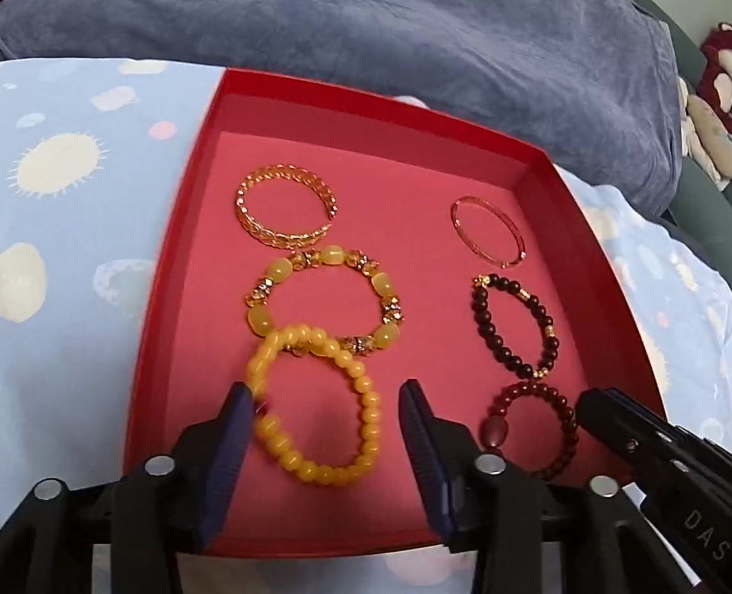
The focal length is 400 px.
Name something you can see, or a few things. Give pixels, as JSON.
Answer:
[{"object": "dark red bead bracelet", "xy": [558, 402]}, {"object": "yellow bead bracelet", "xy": [368, 409]}, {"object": "gold chain bracelet", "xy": [287, 206]}, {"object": "amber-and-gold bracelet", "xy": [324, 261]}, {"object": "red tray", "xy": [168, 279]}]

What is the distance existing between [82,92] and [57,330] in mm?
219

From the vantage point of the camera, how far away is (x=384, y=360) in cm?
18.4

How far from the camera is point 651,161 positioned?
866 mm

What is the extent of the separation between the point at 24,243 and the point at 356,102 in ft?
0.700

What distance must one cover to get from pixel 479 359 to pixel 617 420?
0.084 meters

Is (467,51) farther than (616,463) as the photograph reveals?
Yes

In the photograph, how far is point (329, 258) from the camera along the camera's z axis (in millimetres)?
199

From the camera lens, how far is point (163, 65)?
0.886 ft

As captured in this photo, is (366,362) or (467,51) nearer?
(366,362)

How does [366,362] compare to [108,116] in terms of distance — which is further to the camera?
[108,116]

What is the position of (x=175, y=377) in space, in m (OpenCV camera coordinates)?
(-0.076, 0.033, 0.144)

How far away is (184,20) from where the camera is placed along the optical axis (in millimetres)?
524

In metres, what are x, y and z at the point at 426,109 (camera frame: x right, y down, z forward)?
(0.042, -0.123, 0.240)

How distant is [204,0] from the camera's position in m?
0.524

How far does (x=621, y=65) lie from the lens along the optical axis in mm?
896

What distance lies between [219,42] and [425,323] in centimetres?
65.4

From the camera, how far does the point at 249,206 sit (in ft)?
0.675
